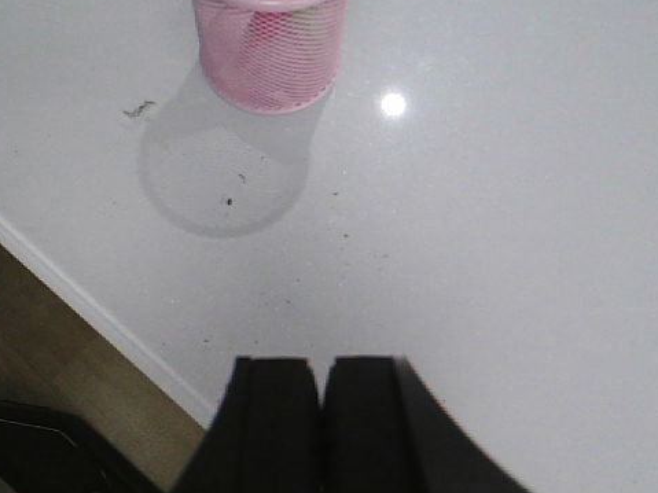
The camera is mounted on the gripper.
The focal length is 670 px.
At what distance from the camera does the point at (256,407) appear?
Estimated at 10.0 cm.
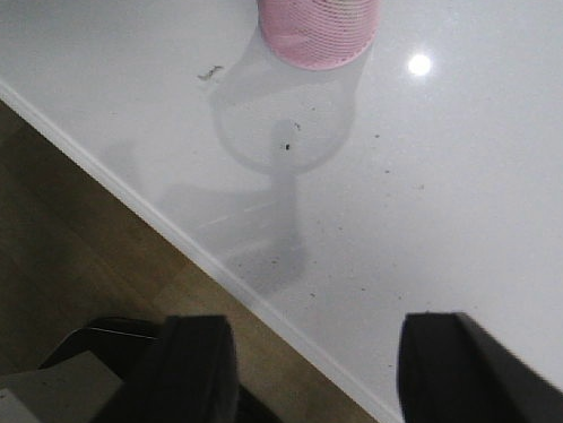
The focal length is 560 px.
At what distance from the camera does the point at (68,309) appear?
Estimated at 119.7 cm.
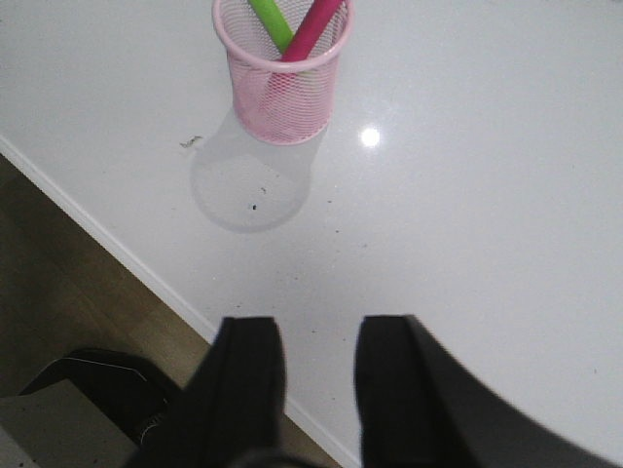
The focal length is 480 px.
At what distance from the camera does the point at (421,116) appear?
Estimated at 40.4 cm.
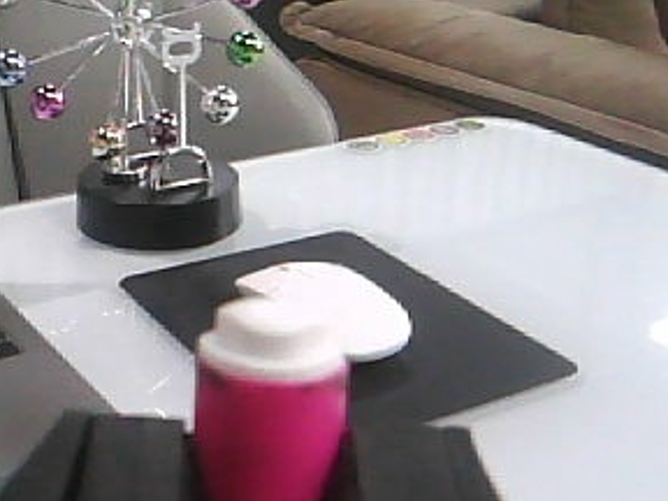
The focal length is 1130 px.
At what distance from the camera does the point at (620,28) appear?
Estimated at 167.7 cm.
